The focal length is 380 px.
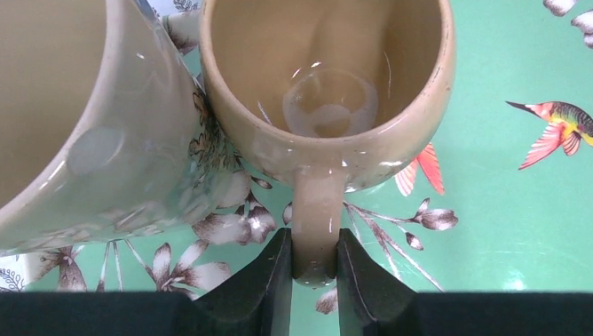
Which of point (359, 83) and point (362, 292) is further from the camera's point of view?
point (359, 83)

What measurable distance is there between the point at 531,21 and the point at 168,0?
0.714ft

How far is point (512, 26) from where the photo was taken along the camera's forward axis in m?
0.218

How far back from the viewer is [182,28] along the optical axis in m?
0.221

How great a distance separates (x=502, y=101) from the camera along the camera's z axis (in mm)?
210

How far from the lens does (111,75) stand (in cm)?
7.6

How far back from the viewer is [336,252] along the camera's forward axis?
0.131m

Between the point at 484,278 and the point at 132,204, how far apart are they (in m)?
0.175

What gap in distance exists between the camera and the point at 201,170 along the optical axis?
5.91 inches

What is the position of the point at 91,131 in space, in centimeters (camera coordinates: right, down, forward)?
(-3.9, -0.7, 7.6)

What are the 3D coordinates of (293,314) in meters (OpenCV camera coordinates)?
(-0.001, 0.077, 0.197)

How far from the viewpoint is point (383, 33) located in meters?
0.159

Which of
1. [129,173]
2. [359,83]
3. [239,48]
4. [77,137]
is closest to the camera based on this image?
[77,137]

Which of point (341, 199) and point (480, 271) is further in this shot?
point (480, 271)

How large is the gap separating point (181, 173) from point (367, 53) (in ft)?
0.314

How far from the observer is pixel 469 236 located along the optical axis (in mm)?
198

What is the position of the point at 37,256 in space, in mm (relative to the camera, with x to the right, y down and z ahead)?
(-132, 46, 202)

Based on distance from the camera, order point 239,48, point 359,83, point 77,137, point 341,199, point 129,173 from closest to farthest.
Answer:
point 77,137
point 129,173
point 341,199
point 239,48
point 359,83

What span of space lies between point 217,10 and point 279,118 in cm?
6.2

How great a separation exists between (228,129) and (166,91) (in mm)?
42

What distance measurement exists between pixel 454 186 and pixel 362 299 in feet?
0.472

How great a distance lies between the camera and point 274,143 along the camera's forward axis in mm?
127

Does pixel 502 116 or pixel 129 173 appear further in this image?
pixel 502 116
